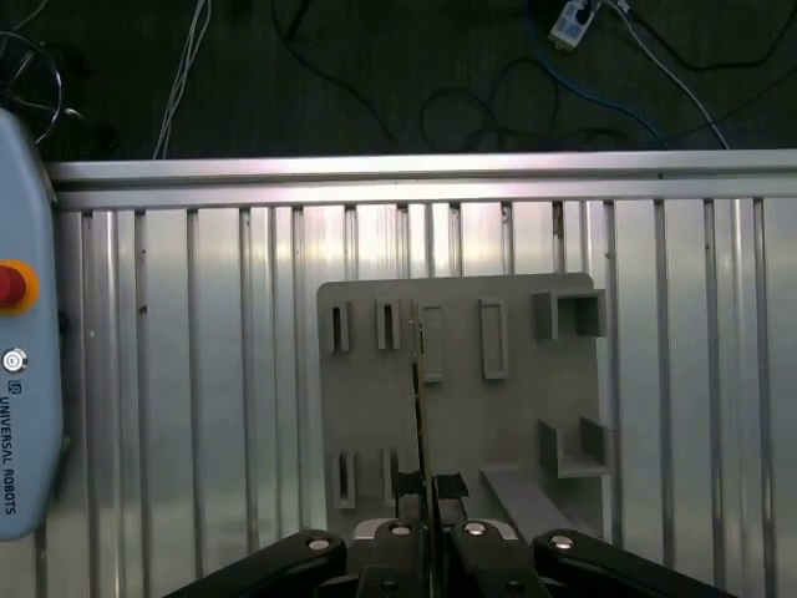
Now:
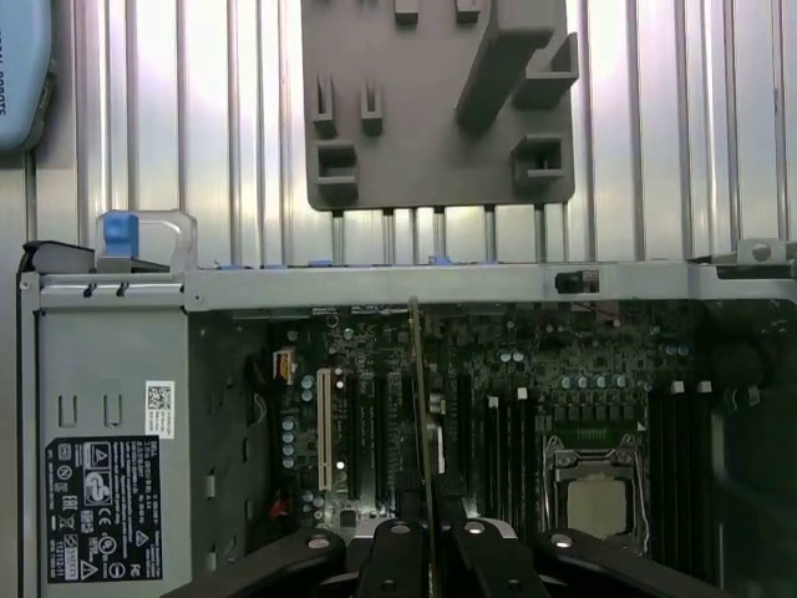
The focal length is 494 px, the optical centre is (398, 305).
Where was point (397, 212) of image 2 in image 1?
hidden
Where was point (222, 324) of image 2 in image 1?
out of view
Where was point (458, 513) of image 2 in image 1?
on the gripper
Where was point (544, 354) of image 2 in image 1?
out of view
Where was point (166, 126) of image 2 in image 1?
[180, 479]
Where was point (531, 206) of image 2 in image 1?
hidden
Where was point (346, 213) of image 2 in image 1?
hidden
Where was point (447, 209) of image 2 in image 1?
hidden
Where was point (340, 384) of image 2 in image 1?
out of view
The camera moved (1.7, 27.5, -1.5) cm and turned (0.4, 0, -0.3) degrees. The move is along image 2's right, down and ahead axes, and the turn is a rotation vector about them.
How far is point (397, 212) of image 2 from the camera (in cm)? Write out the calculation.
In image 1: hidden, so can't triangulate
Estimated depth ≈ 38.5 cm
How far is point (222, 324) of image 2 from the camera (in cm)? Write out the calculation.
In image 1: out of view, so can't triangulate
Estimated depth ≈ 26.1 cm
